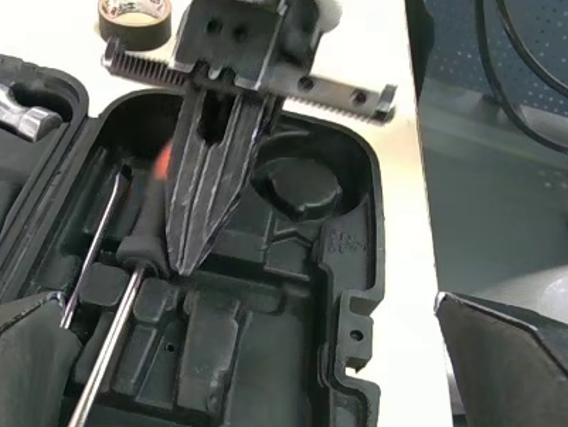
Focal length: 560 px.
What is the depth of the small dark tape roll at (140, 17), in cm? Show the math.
Physical size ≈ 4.5 cm
Edge pixels: (98, 17), (170, 17)
Size in the image = 170 - 98 = 72 px
Distance from the camera = focal length · physical size / size in the image = 560 · 4.5 / 72 = 35.0 cm
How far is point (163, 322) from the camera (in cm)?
21.7
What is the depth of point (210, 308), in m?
0.217
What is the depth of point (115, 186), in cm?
25.7
